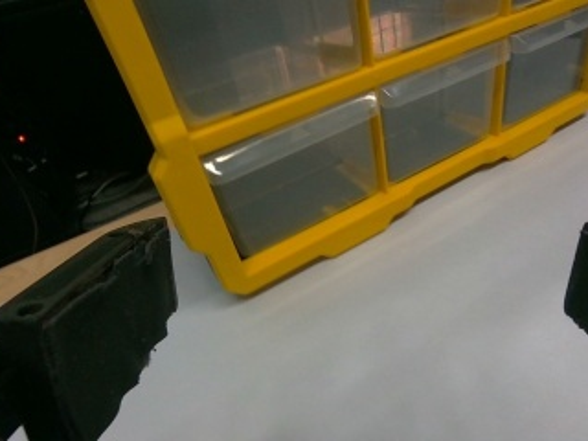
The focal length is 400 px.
[request] Determine the distance from the surface at (300, 339) to the surface at (359, 85). Answer in a sentence.
[reply] The 3D distance between the surface at (300, 339) and the surface at (359, 85) comes to 0.159 m.
[request] The surface at (359, 85) is less than 0.2 m from camera, true? True or false?
[reply] false
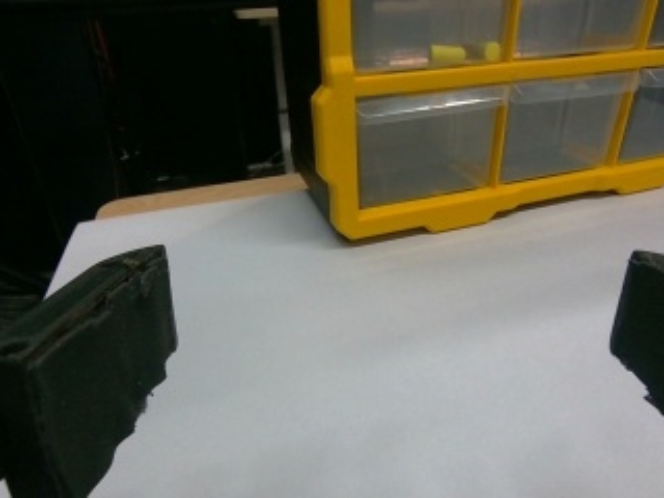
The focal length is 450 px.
[request] Determine the distance from the surface at (38, 202) to the surface at (488, 185). Answer in a sentence.
[reply] The 3D distance between the surface at (38, 202) and the surface at (488, 185) comes to 1.130 m.
[request] The surface at (453, 306) is less than 0.56 m from camera, true? True or false?
[reply] true
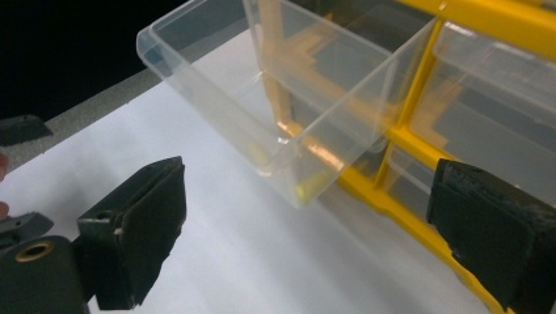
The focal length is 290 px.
[request] Determine the distance from the surface at (154, 26) to the surface at (290, 122). Answer in a sentence.
[reply] The 3D distance between the surface at (154, 26) and the surface at (290, 122) comes to 0.188 m.
[request] The surface at (211, 221) is less than 0.2 m from camera, true? True or false?
[reply] false
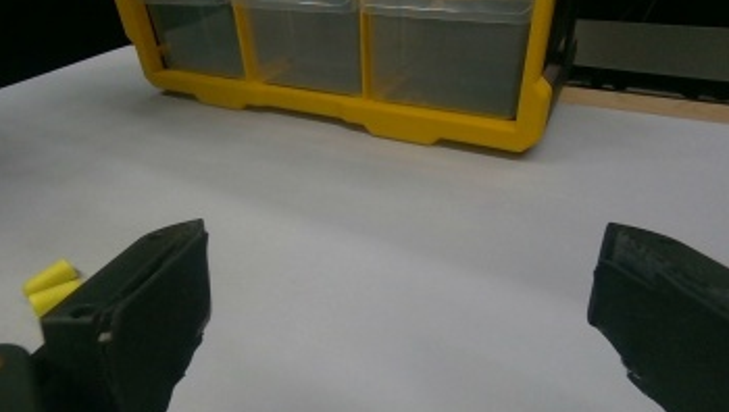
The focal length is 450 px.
[request] Determine the distance from the surface at (309, 394) to the surface at (711, 238). Answer in a sentence.
[reply] The 3D distance between the surface at (309, 394) and the surface at (711, 238) comes to 0.231 m.
[request] The surface at (3, 313) is less than 0.11 m from camera, true? True or false?
[reply] false
